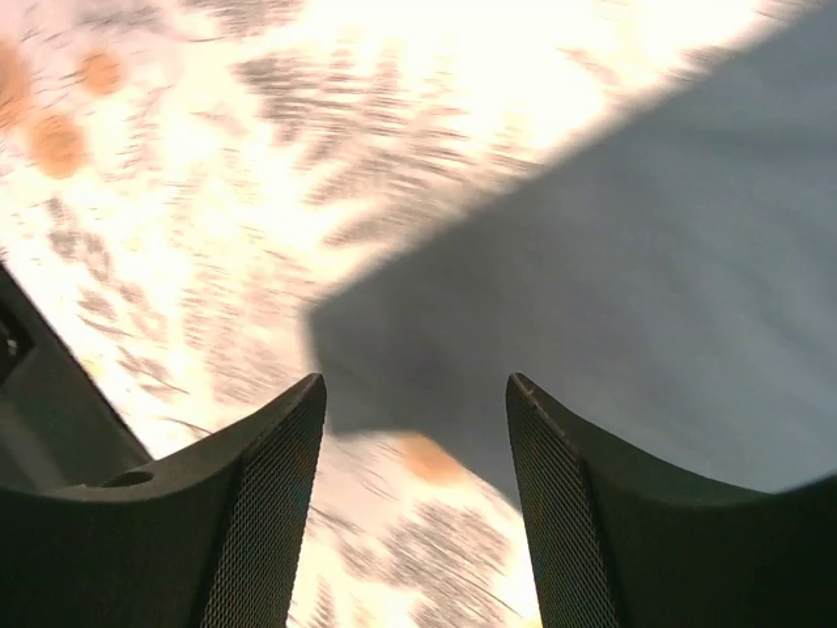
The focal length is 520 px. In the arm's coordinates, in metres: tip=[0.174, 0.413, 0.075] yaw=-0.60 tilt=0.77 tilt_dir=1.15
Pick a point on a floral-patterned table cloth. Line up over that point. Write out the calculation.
Floral-patterned table cloth: at (213, 160)
Spot straight below the gripper: (442, 350)
Offset right in the picture ≈ -0.097 m
Offset up in the picture ≈ 0.078 m
Picture right, in the arm's axes = (cos(yaw), sin(yaw)) = (cos(-0.60), sin(-0.60)) = (0.825, -0.565)
Picture up, in the arm's axes = (-sin(yaw), cos(yaw)) = (0.565, 0.825)
Move = offset right × picture right + offset up × picture up = -0.097 × (0.825, -0.565) + 0.078 × (0.565, 0.825) = (-0.036, 0.119) m
New position = tip + move = (0.174, 0.413) + (-0.036, 0.119) = (0.138, 0.532) m
Distance to move = √((-0.036)² + 0.119²) = 0.124 m
Already lined up (within 0.02 m)? 0.124 ≥ 0.02, so no
